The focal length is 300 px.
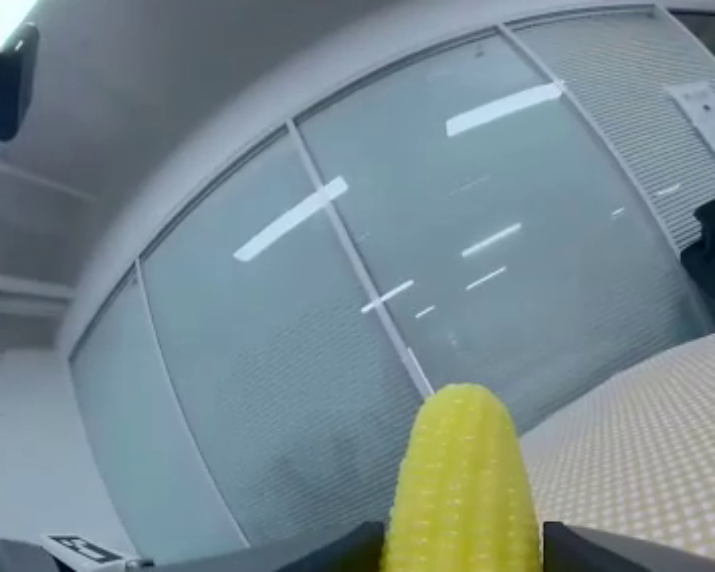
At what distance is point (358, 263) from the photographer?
1200 mm

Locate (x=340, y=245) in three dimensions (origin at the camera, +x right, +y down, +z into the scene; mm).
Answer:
(-67, -155, 1249)

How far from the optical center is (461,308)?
3.336 feet

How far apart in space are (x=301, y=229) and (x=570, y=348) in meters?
1.127

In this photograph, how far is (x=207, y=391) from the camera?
4.450ft

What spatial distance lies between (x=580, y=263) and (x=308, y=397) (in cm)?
112.2

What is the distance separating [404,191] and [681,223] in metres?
1.079

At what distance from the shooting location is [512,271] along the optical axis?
98.0 cm

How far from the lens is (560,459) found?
0.425m

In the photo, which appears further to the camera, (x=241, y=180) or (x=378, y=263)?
(x=241, y=180)

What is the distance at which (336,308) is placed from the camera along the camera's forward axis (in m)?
1.192

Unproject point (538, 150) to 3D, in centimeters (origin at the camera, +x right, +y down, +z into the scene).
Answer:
(64.4, -56.4, 105.6)

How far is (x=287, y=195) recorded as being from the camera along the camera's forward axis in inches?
55.54

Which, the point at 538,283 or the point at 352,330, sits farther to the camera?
the point at 352,330

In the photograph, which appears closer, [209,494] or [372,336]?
[372,336]

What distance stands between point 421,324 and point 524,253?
0.443m

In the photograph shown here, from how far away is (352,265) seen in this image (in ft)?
3.962

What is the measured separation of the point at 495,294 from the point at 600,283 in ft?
1.251

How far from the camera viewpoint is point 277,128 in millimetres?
1526

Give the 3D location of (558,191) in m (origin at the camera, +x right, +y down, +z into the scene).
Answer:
(0.697, -0.393, 0.988)

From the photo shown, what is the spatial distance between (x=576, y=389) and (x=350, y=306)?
0.867 m
